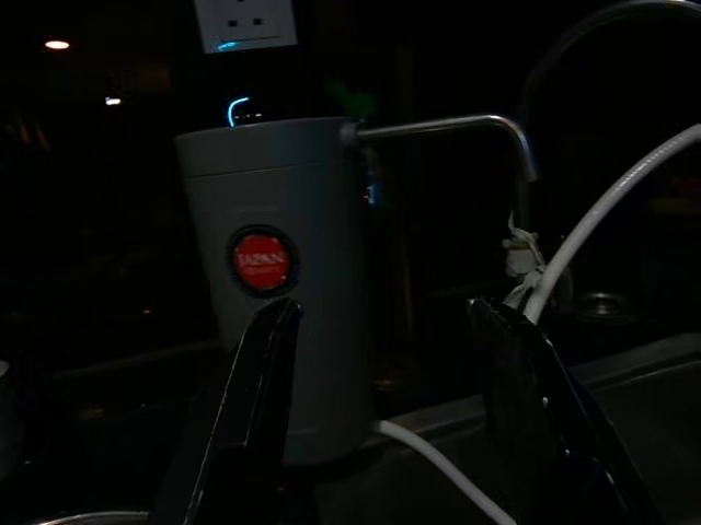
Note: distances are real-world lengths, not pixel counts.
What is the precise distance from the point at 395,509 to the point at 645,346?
308 mm

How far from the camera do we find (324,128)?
10.77 inches

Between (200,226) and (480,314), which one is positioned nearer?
(480,314)

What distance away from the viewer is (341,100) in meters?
0.38

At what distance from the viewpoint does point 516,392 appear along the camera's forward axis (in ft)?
0.27

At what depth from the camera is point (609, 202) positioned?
32.3cm

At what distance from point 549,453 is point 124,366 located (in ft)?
1.43

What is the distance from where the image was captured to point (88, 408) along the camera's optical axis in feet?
1.36

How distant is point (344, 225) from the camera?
294mm

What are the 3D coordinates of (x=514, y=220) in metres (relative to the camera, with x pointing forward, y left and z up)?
(0.434, -0.158, 0.035)

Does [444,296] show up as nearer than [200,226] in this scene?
No

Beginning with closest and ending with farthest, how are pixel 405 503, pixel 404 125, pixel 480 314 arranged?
pixel 480 314 → pixel 404 125 → pixel 405 503

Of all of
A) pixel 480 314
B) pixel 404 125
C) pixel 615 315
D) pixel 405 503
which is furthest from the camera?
pixel 615 315

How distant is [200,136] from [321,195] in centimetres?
8.1

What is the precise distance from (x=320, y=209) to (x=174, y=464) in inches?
8.91

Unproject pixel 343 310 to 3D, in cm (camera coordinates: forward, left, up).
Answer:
(30.5, 0.7, -3.7)

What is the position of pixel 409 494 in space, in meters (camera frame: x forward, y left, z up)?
(0.349, -0.045, -0.191)

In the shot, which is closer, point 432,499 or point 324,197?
point 324,197

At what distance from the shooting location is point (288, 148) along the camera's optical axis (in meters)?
0.27

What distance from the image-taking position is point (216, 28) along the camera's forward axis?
1.254ft

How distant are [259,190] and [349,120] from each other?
7.5cm

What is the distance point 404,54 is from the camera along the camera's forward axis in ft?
1.42

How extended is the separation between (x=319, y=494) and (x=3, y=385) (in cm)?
26.6
